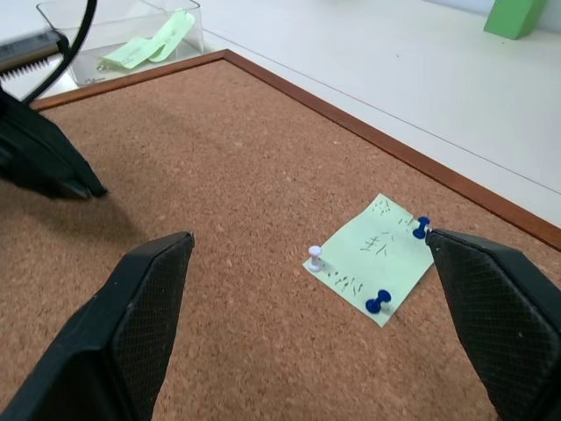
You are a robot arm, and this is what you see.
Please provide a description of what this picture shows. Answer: The picture shows a pale green note pinned to a framed cork board on a white surface, with dark gripper fingers in the foreground and a clear container holding pale green paper in the background.
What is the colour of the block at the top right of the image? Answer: The block is green.
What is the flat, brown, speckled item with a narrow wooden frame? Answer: It is a cork board.
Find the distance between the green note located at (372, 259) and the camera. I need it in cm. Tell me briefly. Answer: 18.4 centimetres, roughly.
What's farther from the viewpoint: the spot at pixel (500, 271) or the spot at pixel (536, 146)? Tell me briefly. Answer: the spot at pixel (536, 146)
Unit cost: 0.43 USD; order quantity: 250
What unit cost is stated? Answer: 0.43 USD
